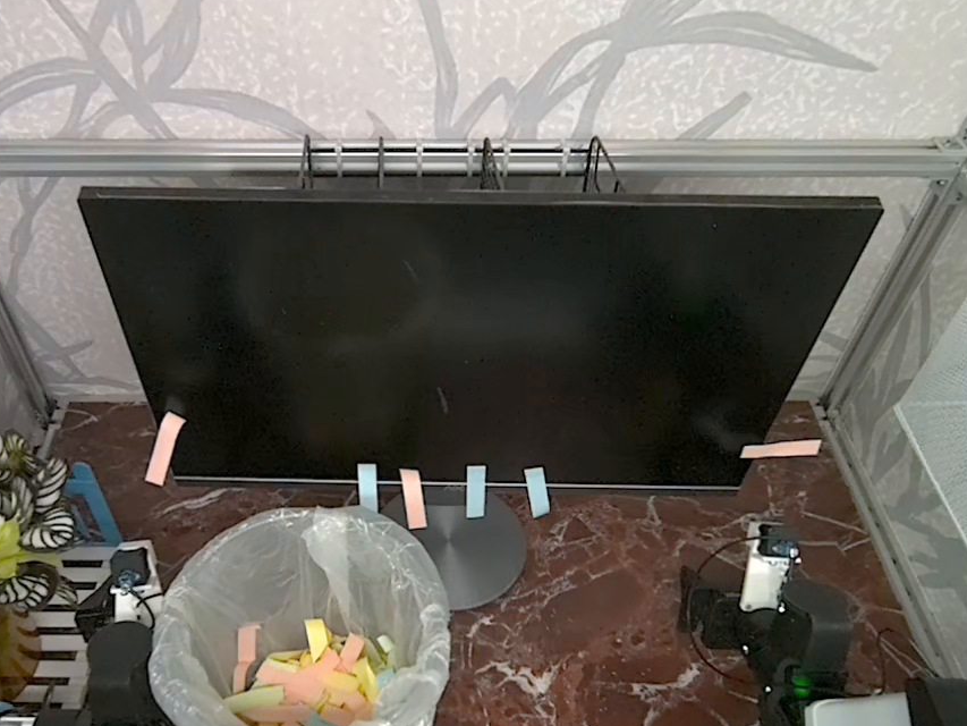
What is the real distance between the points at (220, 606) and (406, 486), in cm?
24.5
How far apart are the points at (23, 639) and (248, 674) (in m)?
0.27
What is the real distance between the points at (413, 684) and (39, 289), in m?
0.79
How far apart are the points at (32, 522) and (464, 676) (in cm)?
49.1
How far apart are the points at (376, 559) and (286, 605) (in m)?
0.14
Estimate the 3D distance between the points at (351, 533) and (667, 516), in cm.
52.0
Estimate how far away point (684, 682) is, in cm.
95.4
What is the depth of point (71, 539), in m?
0.76
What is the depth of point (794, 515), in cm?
110.6
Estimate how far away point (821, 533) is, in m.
1.10
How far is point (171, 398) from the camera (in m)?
0.89
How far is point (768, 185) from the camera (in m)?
1.02
